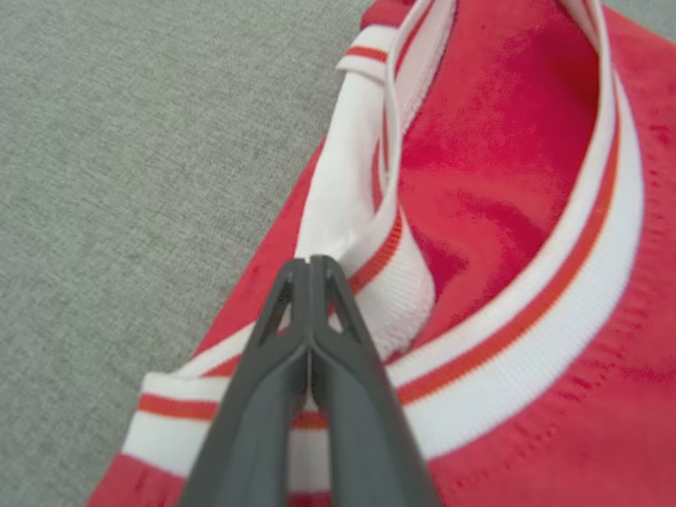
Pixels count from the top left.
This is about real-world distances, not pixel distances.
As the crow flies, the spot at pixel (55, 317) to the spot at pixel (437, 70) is 11.8 centimetres.
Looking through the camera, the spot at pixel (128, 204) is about 13.8 centimetres away.
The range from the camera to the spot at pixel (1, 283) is 12.7 centimetres.
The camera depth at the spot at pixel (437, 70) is 12.4 centimetres.
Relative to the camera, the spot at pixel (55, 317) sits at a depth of 12.2 centimetres.
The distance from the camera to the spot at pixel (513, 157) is 11.9 centimetres.
